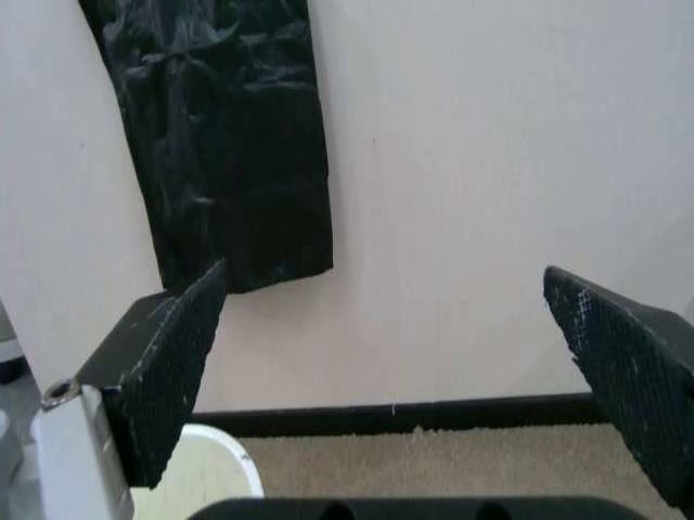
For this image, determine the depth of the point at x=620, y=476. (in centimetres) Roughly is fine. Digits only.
56

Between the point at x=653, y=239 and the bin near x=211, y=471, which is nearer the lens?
bin near x=211, y=471

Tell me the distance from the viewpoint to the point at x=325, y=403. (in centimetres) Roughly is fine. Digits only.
70

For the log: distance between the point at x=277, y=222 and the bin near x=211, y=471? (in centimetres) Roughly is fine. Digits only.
26

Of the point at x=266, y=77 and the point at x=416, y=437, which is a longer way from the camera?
point at x=416, y=437

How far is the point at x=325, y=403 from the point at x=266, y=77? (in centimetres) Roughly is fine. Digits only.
47

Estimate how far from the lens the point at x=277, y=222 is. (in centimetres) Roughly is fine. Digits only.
52

